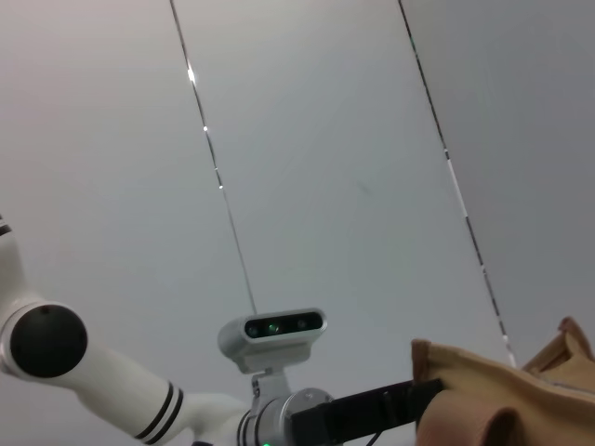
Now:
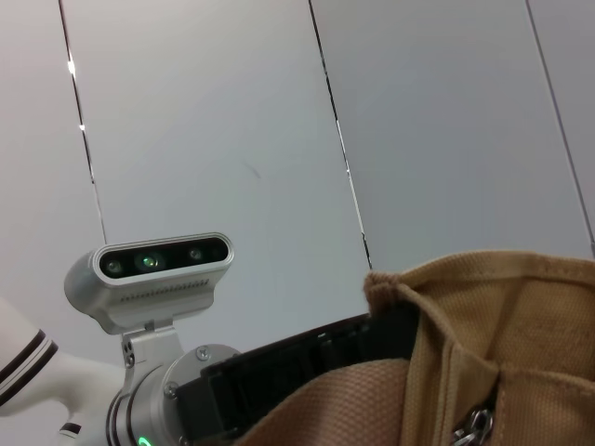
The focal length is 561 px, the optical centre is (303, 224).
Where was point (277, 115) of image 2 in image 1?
[377, 133]
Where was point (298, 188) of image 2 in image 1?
[403, 199]
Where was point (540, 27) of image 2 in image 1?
out of view
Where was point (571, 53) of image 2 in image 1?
out of view
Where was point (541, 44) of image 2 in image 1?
out of view
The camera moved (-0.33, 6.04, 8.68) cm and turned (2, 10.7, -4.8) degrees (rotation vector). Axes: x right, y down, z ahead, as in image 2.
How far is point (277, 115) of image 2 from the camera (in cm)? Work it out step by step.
In image 1: (377, 133)
Lens distortion: small
Corrected for the turn = (377, 133) rotated by (-2, -10.7, 4.8) degrees = (278, 156)
Disparity in y = 156 - 115 = 41 px
Pixels from centre = 156 - 224 = -68 px
Depth = (focal length * move down - pixels from centre * move ahead) / disparity = (561 * 6.04 - (-68) * 8.68) / 41 = (3388.44 - (-590.24)) / 41 = 3978.68 / 41 = 97.0 cm
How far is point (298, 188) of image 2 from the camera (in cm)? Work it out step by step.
In image 1: (403, 199)
Lens distortion: small
Corrected for the turn = (403, 199) rotated by (-2, -10.7, 4.8) degrees = (298, 223)
Disparity in y = 223 - 188 = 35 px
Pixels from centre = 223 - 224 = -1 px
Depth = (focal length * move down - pixels from centre * move ahead) / disparity = (561 * 6.04 - (-1) * 8.68) / 35 = (3388.44 - (-8.68)) / 35 = 3397.12 / 35 = 97.1 cm
